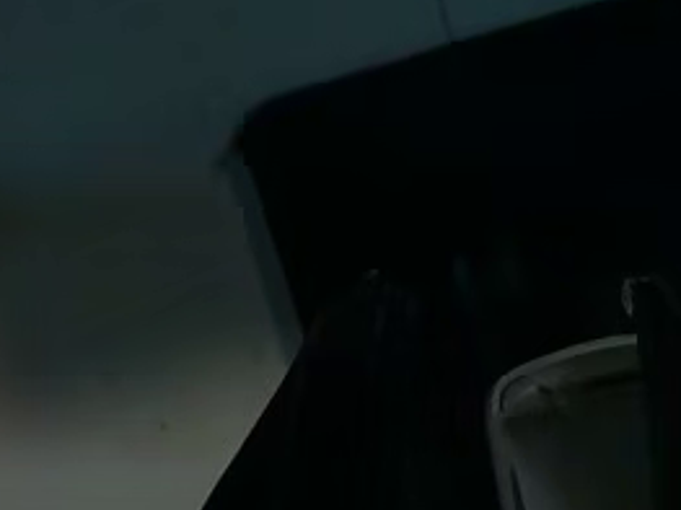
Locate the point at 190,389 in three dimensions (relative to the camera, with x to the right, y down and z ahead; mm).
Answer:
(-92, 83, 673)

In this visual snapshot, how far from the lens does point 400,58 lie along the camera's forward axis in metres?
0.622

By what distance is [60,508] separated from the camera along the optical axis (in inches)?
27.43

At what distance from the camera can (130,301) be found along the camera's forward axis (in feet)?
2.185

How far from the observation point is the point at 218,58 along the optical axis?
632 millimetres

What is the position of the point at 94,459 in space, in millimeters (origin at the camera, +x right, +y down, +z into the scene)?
(-154, 128, 688)

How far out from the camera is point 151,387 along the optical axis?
26.58 inches

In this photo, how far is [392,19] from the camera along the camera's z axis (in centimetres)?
61.8

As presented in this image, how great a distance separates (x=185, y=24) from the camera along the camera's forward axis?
63.1 cm

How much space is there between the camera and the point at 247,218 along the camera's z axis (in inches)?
25.53

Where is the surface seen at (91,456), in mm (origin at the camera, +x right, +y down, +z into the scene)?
(-155, 126, 688)

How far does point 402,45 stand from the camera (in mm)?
620
